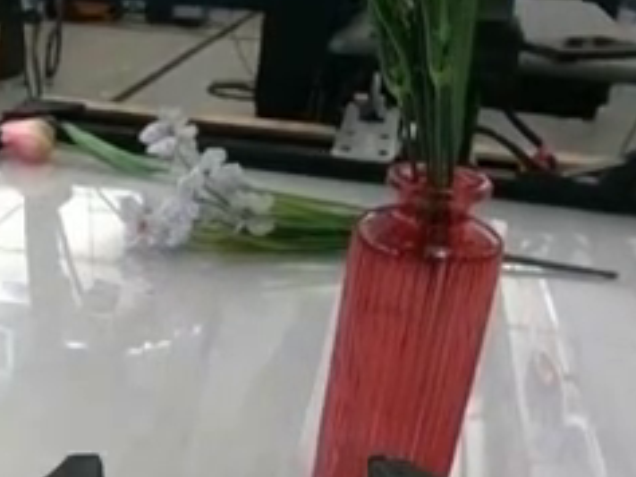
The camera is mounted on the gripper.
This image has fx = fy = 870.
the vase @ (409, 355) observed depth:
0.321 m
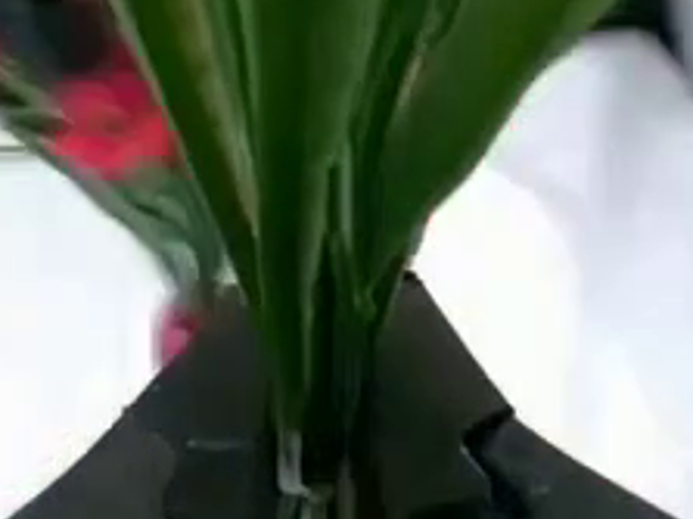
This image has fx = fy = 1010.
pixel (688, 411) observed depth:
0.601 m
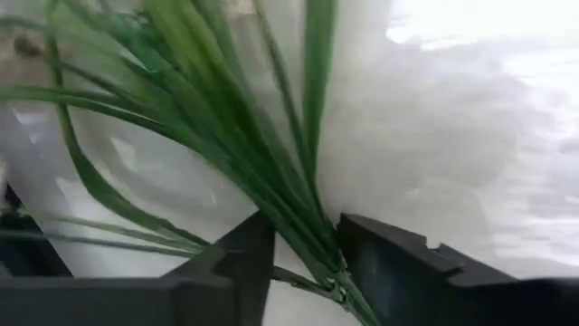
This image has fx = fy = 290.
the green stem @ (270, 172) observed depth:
0.108 m
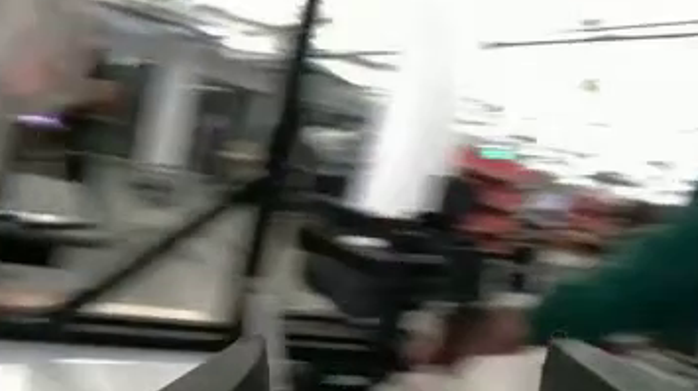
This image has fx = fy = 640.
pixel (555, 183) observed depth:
4.483 m
